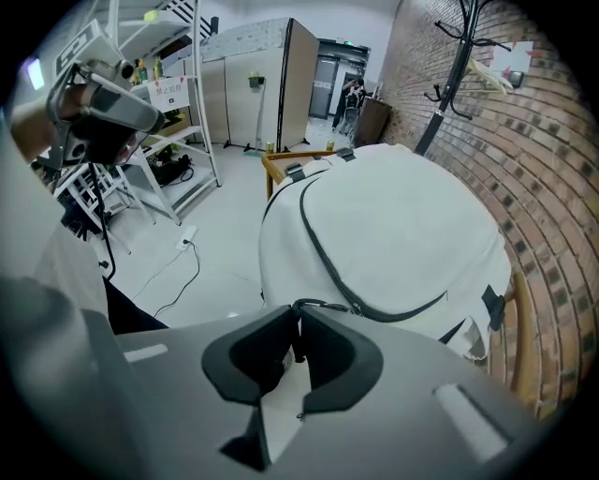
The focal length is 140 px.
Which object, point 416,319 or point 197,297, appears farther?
point 197,297

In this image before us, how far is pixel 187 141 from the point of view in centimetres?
208.8

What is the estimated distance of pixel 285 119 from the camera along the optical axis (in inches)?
63.69

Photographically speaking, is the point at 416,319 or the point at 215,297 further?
the point at 215,297

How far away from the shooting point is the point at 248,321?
0.248 ft

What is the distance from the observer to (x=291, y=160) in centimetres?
39.5

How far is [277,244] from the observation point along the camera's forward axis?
23.9cm

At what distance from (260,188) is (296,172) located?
1224mm

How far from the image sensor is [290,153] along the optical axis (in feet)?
1.322

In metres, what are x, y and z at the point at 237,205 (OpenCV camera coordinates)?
(-0.537, -0.278, 1.177)

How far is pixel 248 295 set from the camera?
0.752 m

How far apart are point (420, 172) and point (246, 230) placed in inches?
40.94

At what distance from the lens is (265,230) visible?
0.905 feet

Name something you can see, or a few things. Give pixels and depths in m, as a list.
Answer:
- bag (394, 225): 0.146 m

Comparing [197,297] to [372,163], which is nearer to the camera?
[372,163]

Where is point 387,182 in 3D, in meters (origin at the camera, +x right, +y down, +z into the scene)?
(0.134, -0.083, 0.184)

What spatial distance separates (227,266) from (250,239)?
0.250 metres

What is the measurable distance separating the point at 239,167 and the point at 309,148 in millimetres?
1343
